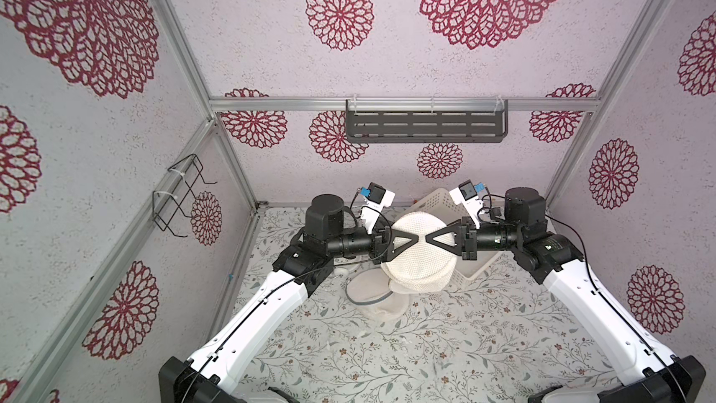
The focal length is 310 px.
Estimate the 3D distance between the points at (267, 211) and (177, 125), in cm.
44.8
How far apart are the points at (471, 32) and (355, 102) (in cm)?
36.2
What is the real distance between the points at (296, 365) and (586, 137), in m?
1.138
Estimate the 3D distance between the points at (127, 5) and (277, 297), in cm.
72.9
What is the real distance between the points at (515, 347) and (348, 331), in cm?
47.8
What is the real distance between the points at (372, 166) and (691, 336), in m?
0.993
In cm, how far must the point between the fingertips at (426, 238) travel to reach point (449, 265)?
7.5
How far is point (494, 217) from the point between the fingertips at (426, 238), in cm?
14.2
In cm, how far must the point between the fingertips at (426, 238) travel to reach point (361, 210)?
15.4
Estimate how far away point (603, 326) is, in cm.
45.0
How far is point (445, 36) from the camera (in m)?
0.830
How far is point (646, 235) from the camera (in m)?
0.818
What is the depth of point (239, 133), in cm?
103.5
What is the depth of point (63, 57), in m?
0.540
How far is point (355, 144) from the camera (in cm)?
109.0
